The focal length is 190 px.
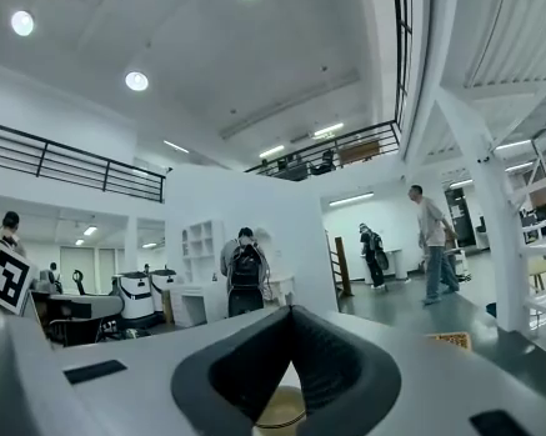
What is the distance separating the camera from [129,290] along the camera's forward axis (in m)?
2.804

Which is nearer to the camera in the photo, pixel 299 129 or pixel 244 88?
pixel 244 88

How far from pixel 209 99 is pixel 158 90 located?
1.358 metres

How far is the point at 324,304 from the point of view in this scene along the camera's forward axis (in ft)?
7.979

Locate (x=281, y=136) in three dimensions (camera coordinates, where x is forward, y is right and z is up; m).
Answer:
(6.424, 0.276, 2.913)

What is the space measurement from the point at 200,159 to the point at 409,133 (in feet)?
20.641

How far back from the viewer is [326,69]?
3882 mm

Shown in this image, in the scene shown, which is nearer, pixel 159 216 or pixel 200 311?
pixel 200 311

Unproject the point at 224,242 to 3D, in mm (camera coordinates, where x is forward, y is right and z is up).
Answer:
(3297, -863, -439)

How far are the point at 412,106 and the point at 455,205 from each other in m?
3.206

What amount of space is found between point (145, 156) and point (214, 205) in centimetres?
341.0

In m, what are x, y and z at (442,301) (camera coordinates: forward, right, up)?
(1.886, 2.332, -1.198)

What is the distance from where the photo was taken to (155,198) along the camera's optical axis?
4423 millimetres

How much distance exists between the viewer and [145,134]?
4.919 meters

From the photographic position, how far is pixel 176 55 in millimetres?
3164

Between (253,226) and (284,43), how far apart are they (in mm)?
3970

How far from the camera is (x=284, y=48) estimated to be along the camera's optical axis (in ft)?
10.902

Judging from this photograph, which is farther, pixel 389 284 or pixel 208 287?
pixel 389 284

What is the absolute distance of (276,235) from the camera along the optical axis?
2.915 metres

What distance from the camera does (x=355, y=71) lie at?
3.876 meters

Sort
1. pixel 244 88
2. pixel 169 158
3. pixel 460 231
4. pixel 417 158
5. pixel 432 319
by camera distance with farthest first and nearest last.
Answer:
pixel 169 158, pixel 244 88, pixel 460 231, pixel 417 158, pixel 432 319

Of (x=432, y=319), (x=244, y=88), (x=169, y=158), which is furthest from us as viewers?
(x=169, y=158)

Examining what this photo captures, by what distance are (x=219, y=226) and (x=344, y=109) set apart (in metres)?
5.225
